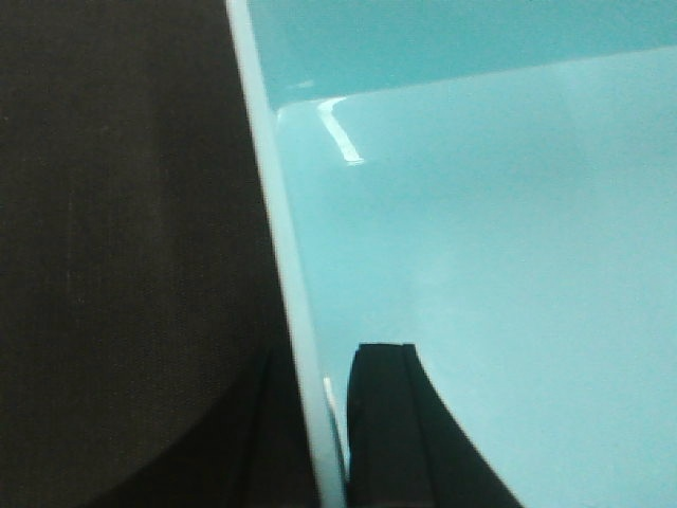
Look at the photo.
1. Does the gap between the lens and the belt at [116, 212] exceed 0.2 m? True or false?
true
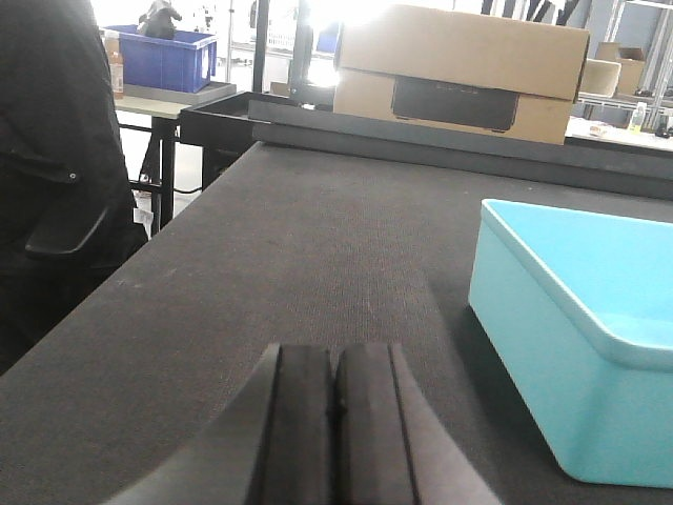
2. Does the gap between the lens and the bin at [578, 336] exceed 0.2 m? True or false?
true
